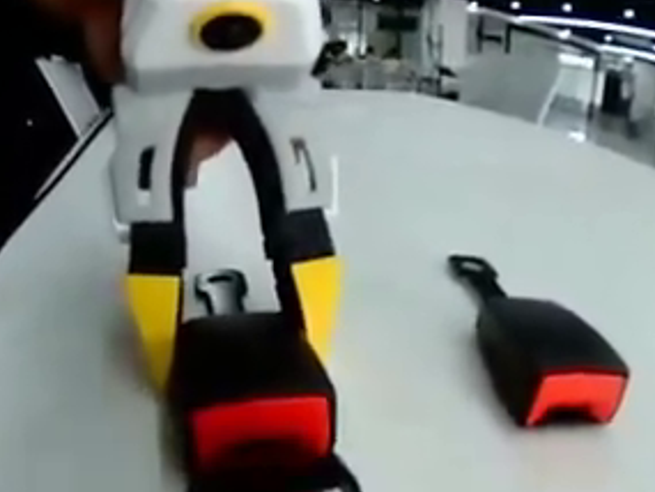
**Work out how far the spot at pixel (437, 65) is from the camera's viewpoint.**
588.6 centimeters

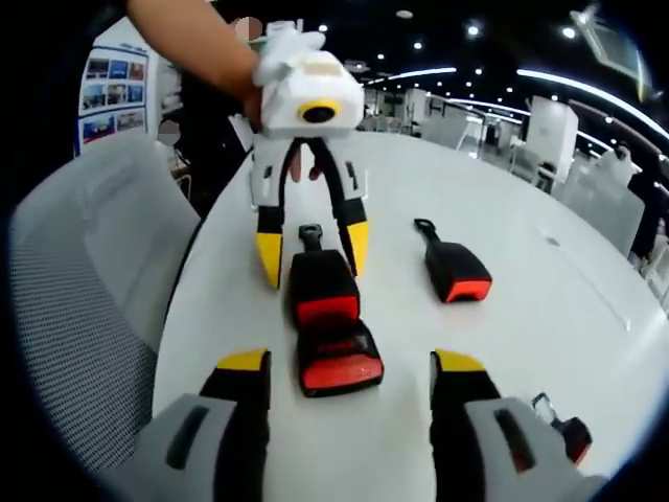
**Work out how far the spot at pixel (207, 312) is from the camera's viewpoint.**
16.4 centimeters

